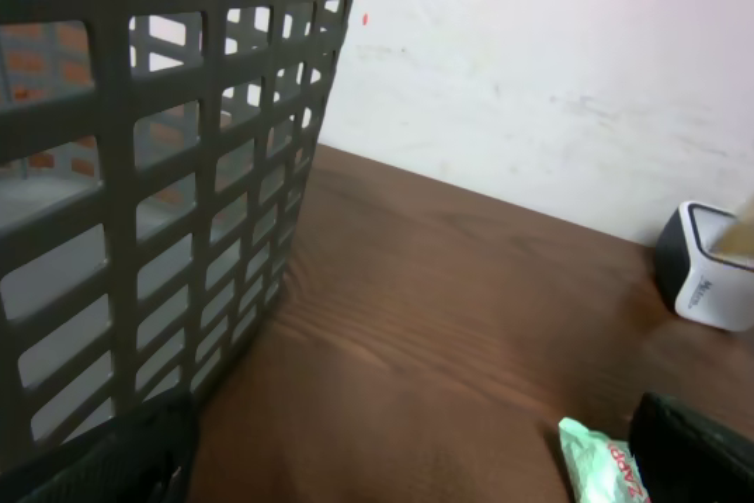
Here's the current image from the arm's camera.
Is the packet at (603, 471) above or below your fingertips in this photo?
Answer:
Below.
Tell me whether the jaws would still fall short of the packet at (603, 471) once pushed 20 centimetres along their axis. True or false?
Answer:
False.
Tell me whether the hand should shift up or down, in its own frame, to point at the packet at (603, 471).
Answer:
Down.
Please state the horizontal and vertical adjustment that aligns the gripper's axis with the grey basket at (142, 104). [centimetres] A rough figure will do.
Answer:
6 centimetres to the left, then 6 centimetres up.
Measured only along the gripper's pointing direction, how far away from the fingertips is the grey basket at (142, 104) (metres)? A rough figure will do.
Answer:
0.04 metres.
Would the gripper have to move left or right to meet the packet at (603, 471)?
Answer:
Right.
